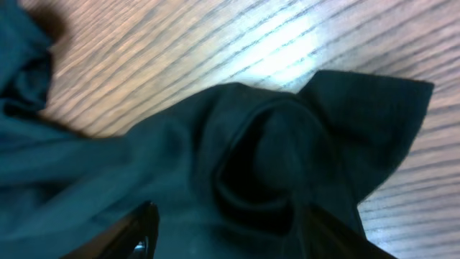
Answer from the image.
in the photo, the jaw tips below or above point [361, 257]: above
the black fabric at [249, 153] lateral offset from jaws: right by 14 mm
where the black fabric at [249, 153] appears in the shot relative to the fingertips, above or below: above
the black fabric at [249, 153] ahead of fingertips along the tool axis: 61 mm
